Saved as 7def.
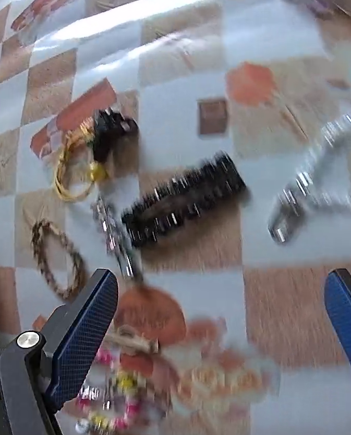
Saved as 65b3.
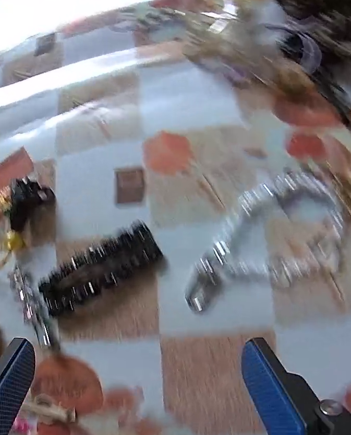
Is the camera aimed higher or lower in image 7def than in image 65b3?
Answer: lower
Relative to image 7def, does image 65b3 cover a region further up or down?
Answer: up
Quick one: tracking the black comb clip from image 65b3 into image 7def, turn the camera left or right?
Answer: right
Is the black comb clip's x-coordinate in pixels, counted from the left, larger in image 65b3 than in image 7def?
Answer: no
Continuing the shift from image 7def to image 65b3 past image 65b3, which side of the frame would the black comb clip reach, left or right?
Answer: left
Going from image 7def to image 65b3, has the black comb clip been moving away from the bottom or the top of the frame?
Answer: the top
